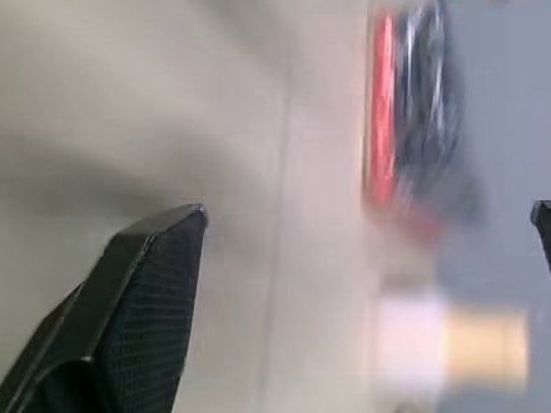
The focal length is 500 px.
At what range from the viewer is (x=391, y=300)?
0.42m

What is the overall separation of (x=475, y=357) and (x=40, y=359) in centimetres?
39.2

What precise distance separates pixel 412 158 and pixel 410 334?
0.15 m

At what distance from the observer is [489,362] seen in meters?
0.39

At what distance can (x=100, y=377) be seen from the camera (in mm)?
60

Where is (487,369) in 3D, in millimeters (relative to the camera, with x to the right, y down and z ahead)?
(170, 131, 389)

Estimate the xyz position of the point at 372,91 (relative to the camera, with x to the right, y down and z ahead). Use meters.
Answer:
(0.095, -0.111, 0.473)

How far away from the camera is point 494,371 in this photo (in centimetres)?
38.7

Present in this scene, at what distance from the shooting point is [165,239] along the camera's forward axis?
0.262ft

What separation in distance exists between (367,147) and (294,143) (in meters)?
0.12

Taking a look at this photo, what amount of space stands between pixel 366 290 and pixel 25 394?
1.378 feet

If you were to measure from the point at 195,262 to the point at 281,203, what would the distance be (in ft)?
0.71

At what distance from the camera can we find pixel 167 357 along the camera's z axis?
3.16 inches

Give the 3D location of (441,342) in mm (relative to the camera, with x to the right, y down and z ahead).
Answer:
(134, 110, 395)

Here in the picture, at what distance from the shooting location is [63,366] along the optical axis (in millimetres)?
58

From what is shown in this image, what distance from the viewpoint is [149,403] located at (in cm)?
7.2

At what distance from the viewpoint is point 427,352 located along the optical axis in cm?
39.7
